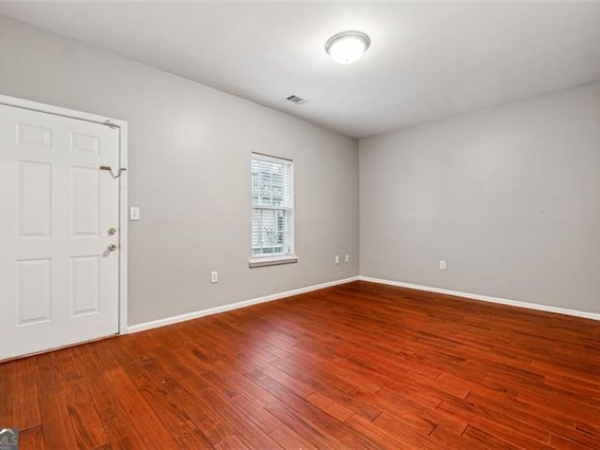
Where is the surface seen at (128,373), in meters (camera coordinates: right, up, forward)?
(-1.22, -1.06, 2.07)

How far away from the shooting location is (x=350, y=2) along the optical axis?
213 cm

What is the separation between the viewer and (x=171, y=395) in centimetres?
181

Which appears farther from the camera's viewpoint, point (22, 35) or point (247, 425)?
point (22, 35)

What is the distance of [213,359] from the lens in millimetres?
2293

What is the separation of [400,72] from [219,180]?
232cm

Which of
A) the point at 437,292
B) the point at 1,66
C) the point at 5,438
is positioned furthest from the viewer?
the point at 437,292

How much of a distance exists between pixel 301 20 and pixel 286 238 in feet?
9.25

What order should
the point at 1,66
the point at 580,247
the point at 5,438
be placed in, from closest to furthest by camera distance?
the point at 5,438 < the point at 1,66 < the point at 580,247

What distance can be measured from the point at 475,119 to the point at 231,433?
468 centimetres

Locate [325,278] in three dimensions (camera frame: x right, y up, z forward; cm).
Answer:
(43, -89, 497)

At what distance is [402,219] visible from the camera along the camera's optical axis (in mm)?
5041

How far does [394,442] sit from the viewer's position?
1.45m

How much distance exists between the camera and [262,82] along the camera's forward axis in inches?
132

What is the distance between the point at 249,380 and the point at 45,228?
2059 mm

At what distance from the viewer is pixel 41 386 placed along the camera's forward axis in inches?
74.0

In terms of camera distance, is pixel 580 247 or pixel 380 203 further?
pixel 380 203

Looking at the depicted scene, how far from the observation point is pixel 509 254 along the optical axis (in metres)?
3.97

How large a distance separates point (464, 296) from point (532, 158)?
200 centimetres

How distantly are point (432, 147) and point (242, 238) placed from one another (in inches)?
128

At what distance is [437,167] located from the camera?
4.62 metres

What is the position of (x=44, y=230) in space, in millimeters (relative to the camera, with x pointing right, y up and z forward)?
(-2095, -48, 2361)

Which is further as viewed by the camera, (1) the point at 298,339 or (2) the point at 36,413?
(1) the point at 298,339
